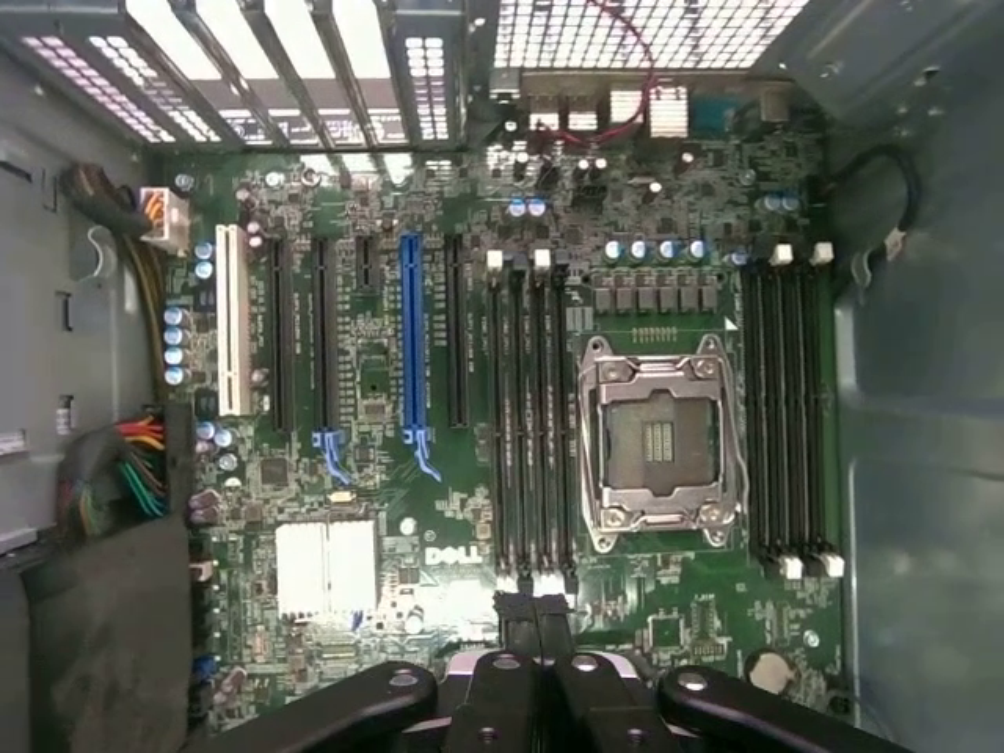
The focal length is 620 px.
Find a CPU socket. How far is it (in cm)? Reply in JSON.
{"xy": [661, 458], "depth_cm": 29.6}
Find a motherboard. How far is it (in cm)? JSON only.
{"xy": [472, 375], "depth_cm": 29.4}
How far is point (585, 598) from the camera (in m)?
0.296
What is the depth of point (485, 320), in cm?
29.4
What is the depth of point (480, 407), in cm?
29.4
